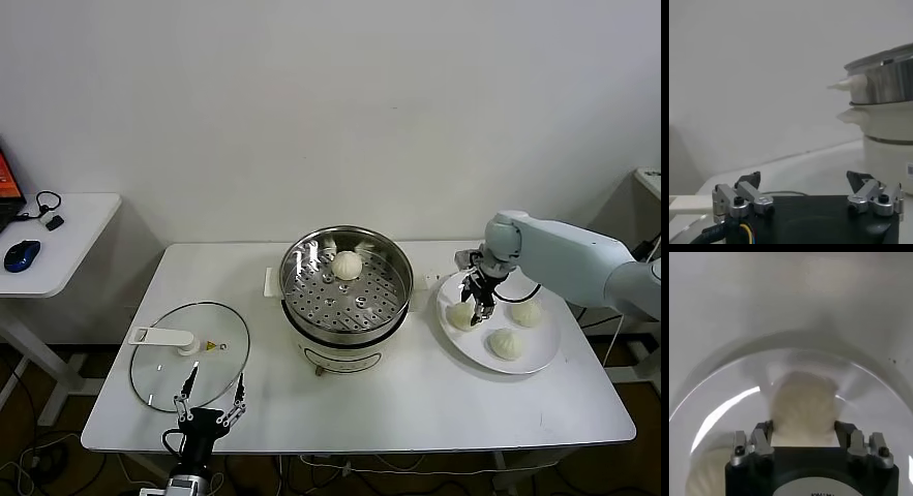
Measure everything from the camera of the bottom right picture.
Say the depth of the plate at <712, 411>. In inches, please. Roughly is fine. The camera is 10 inches from the plate at <712, 411>.
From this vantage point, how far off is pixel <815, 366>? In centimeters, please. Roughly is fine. 24 centimeters.
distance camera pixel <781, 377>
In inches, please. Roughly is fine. That's 10 inches.
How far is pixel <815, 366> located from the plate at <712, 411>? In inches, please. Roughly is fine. I'd say 5 inches.
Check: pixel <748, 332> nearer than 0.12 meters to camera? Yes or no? no
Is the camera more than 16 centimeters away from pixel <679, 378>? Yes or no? yes
